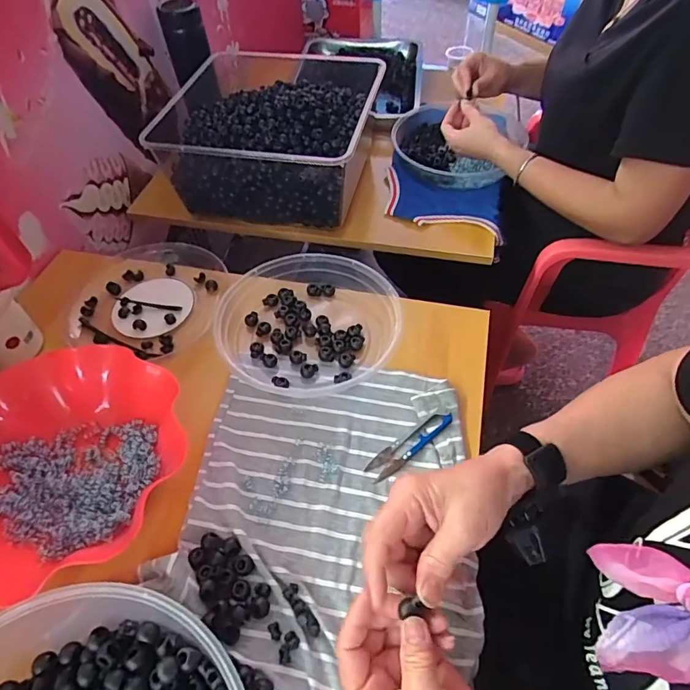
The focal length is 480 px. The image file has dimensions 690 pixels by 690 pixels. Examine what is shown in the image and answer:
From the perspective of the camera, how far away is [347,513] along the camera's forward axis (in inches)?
16.84

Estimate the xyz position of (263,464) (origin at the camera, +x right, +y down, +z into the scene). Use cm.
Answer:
(-7.8, 11.5, 45.8)

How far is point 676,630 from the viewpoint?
0.255m

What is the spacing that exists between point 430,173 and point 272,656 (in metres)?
0.687

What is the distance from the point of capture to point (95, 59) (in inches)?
27.13

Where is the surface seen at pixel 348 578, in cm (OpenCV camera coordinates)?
(0.3, 19.3, 39.3)

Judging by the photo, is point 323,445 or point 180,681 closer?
point 180,681

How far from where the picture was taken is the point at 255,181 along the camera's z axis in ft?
2.195

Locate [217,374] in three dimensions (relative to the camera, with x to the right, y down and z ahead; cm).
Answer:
(-13.9, 3.2, 51.8)

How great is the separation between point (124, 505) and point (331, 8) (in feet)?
5.269

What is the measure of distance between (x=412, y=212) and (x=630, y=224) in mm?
314

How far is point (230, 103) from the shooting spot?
2.391 feet

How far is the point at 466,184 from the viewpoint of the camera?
0.783 metres

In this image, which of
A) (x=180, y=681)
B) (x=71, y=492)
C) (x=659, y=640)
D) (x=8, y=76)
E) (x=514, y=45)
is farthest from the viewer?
(x=514, y=45)

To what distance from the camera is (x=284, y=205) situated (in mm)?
698

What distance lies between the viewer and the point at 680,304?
51.79 inches

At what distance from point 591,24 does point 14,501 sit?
36.71 inches

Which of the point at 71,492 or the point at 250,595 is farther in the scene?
the point at 71,492

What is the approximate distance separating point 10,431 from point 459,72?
2.556 feet

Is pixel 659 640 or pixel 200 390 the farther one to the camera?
pixel 200 390

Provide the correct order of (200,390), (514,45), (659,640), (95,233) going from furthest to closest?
(514,45) → (95,233) → (200,390) → (659,640)

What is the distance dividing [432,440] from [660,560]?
20.5cm

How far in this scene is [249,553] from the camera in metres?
0.401
